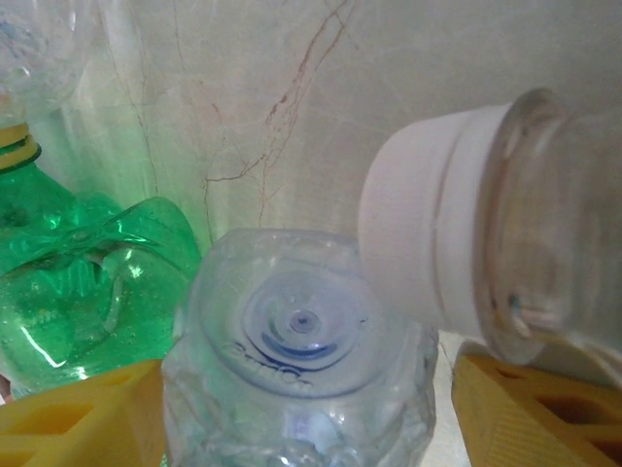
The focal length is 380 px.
Kindly provide the distance between the surface at <154, 398> and the surface at <322, 20>.
Options: 4.6 centimetres | 2.6 centimetres | 8.3 centimetres | 1.4 centimetres
8.3 centimetres
Kindly provide the distance between the surface at <308, 119> and the surface at <413, 365>.
Options: 5.5 centimetres | 3.0 centimetres
5.5 centimetres
Kindly provide the distance between the surface at <179, 116> and the surface at <389, 22>.
Options: 6.5 centimetres | 3.5 centimetres
6.5 centimetres
Along the viewing direction, how far away is the surface at <179, 116>?
Options: 21.0 centimetres | 41.7 centimetres | 10.6 centimetres | 82.7 centimetres
10.6 centimetres
How much deeper does the surface at <107, 117> sit in the image than the surface at <389, 22>?
Options: 6.4 centimetres | 4.2 centimetres | 9.6 centimetres | 14.5 centimetres
6.4 centimetres
What's the distance to the surface at <322, 20> from the camera position?
Options: 52.2 centimetres | 13.7 centimetres | 7.0 centimetres | 26.7 centimetres
7.0 centimetres
The surface at <308, 119> closer than 20 centimetres to the lens?
Options: No | Yes
Yes
